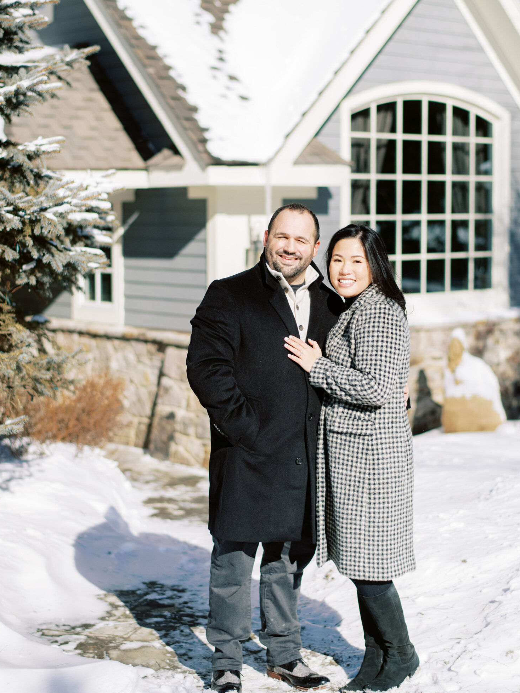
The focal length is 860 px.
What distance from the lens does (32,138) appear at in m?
8.33

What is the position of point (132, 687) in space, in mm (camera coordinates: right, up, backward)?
(-515, -1378, -3501)

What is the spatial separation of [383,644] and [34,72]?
3573 mm

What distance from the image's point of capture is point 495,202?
10644 mm

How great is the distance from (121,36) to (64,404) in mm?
3735

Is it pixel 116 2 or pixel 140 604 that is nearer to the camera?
pixel 140 604

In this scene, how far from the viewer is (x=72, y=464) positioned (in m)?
6.69

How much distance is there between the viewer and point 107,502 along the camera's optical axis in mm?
6311

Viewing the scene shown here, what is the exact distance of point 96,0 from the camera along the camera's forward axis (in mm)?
8754

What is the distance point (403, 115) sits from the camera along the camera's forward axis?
9640mm

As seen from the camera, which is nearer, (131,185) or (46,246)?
(46,246)

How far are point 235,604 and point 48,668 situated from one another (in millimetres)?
849

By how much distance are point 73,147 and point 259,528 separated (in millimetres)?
5979

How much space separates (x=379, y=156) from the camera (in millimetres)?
9468

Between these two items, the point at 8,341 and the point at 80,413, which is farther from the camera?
the point at 80,413

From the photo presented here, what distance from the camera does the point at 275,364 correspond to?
11.7 ft

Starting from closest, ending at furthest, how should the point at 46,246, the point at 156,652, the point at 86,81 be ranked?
the point at 156,652
the point at 46,246
the point at 86,81

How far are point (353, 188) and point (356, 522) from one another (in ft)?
20.8

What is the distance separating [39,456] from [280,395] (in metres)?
3.60

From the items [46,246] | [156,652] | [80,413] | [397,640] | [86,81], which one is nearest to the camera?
[397,640]

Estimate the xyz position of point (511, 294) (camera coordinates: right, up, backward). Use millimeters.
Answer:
(3187, 662, -10872)

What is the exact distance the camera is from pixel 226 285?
3.61 meters

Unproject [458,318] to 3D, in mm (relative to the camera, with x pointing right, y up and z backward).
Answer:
(2276, 328, -9868)
